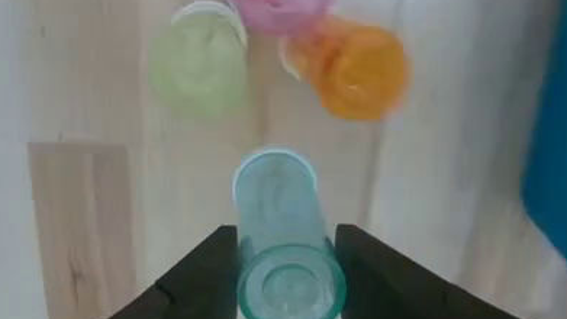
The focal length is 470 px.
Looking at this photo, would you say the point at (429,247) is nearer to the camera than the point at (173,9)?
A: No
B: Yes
A: No

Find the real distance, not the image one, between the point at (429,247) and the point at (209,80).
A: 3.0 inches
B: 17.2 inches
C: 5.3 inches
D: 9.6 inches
C: 5.3 inches

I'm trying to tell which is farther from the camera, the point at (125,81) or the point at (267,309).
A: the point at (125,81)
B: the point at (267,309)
A: the point at (125,81)

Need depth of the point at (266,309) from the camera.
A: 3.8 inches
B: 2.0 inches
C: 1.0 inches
A: 3.8 inches

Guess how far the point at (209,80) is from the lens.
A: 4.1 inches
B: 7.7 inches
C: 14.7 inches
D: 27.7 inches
A: 4.1 inches

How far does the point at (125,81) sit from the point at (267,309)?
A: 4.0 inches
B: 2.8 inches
A: 4.0 inches

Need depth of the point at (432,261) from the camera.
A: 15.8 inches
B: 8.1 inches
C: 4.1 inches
B: 8.1 inches

